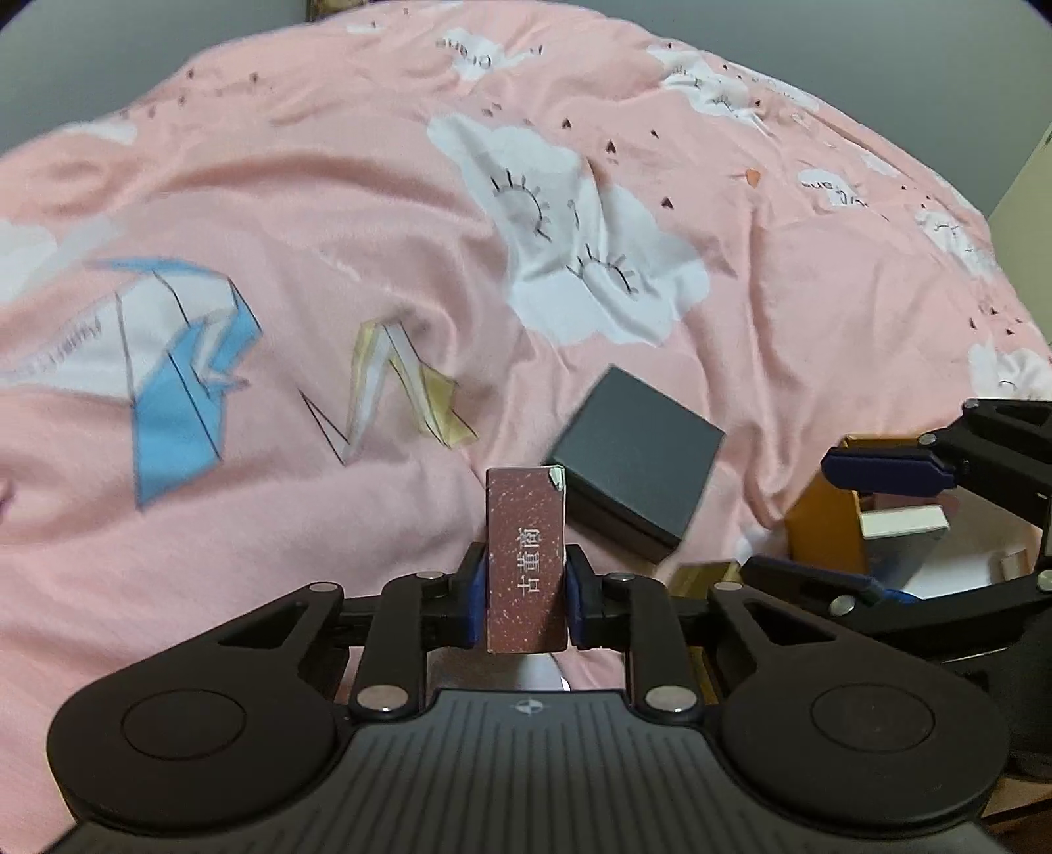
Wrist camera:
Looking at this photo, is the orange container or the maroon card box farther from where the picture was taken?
the orange container
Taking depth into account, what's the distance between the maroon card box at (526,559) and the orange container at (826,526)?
approx. 18.3 centimetres
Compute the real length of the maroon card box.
approx. 5.3 centimetres
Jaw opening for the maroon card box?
approx. 2.2 centimetres
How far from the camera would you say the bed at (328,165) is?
approx. 24.9 centimetres
